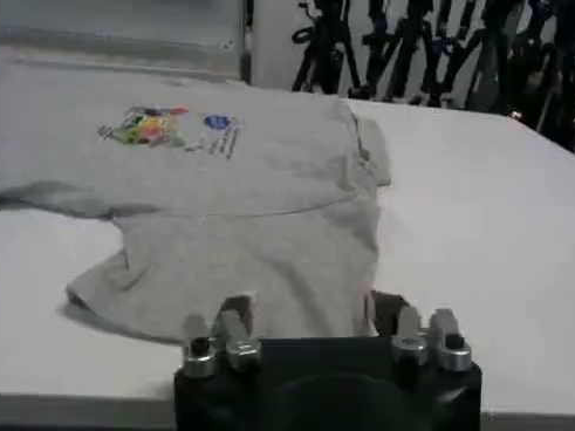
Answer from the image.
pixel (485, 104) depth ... 123.4 cm
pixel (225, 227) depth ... 30.1 cm
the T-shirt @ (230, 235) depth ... 29.3 cm
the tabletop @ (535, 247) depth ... 31.9 cm
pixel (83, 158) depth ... 37.7 cm
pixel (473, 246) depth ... 31.3 cm
